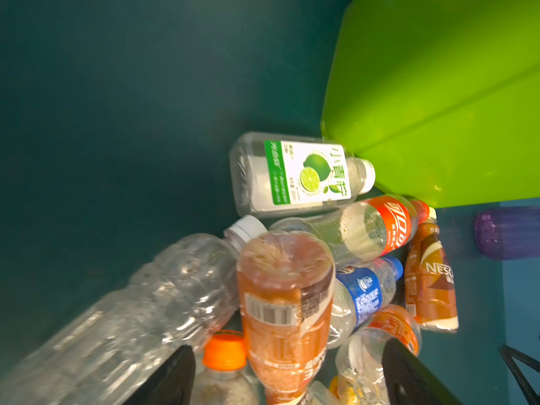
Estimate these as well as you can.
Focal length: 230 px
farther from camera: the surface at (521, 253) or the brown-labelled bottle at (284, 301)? the surface at (521, 253)
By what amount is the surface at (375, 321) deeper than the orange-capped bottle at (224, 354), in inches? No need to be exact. 2 inches
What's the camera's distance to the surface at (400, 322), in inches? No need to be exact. 8 inches
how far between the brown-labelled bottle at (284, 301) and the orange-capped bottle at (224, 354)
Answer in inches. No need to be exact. 3 inches
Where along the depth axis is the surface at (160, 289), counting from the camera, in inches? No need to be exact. 5 inches
